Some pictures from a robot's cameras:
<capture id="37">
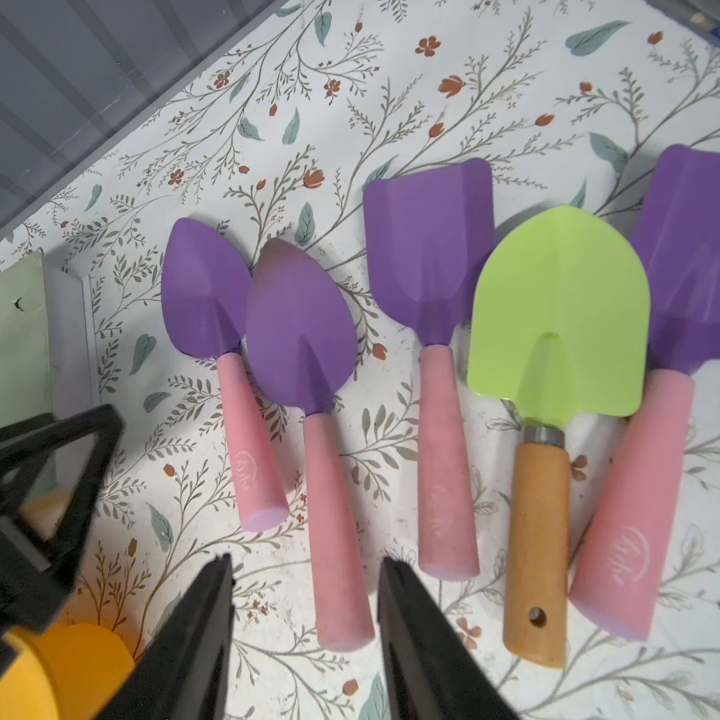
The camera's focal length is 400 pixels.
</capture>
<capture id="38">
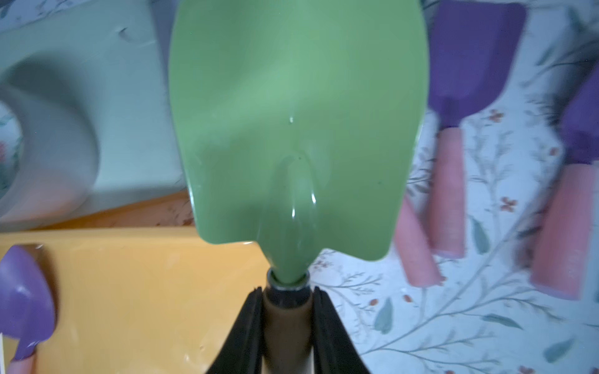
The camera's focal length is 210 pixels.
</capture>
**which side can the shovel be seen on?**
right

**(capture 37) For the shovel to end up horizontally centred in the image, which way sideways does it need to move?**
left

